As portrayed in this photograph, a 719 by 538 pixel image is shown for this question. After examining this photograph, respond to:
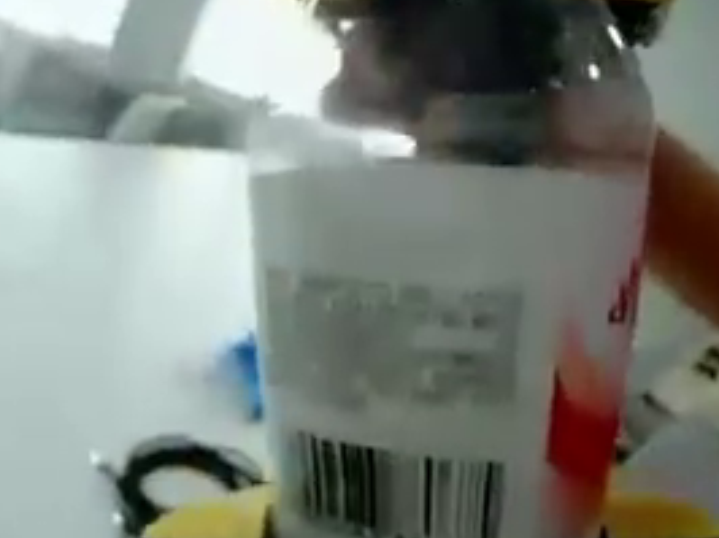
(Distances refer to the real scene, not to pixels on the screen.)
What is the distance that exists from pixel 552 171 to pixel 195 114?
3.075m

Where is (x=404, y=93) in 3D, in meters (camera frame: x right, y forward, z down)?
(0.005, 0.070, -0.022)

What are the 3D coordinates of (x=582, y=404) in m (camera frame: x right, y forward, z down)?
(0.030, 0.072, 0.018)

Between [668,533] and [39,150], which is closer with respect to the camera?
[668,533]

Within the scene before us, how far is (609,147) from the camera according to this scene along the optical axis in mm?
69

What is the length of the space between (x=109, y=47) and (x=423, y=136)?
3.656m

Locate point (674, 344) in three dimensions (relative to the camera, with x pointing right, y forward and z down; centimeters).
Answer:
(122.1, 199.4, 30.7)

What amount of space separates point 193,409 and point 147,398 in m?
0.042

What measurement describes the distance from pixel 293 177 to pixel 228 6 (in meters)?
3.162

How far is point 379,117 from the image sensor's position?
2.79 inches

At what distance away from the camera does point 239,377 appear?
1.678 feet

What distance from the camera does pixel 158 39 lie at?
9.751 feet

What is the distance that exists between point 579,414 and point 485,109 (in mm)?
42

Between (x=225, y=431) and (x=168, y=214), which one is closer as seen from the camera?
(x=225, y=431)

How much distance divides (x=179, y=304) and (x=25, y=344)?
0.234 meters

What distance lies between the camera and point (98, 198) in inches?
37.14

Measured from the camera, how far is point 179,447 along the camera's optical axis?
40.6 cm

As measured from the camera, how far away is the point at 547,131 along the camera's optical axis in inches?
2.62

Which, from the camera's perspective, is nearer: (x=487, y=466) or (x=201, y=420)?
(x=487, y=466)

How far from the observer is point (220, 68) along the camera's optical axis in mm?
2881

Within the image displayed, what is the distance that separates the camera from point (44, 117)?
2.345 metres

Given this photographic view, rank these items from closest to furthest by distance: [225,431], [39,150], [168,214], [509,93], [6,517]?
[509,93], [6,517], [225,431], [168,214], [39,150]

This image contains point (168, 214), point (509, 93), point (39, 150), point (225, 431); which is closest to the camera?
point (509, 93)
